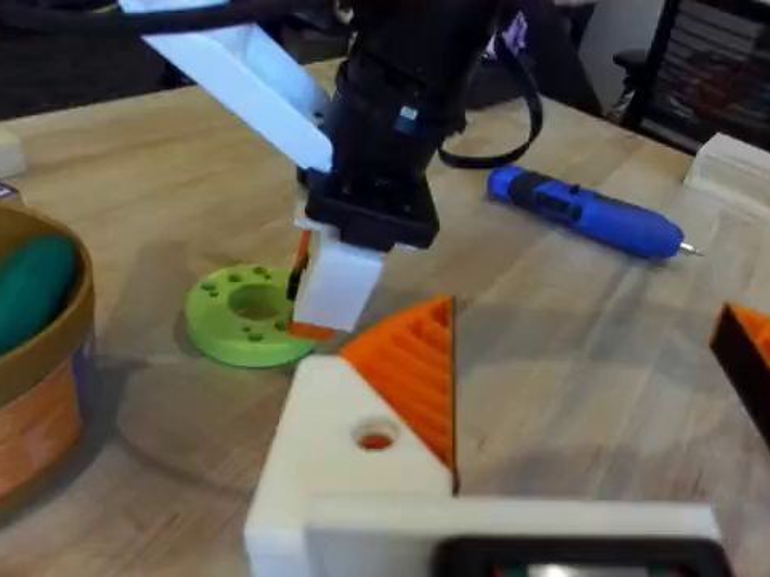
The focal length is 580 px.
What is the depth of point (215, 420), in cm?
34.1
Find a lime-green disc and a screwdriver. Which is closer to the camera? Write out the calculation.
Lime-green disc: pixel (236, 302), depth ≈ 40.2 cm
Screwdriver: pixel (607, 218), depth ≈ 58.9 cm
Depths: 40.2 < 58.9
Closer: lime-green disc
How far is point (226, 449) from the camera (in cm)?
32.8
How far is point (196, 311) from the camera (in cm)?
38.0
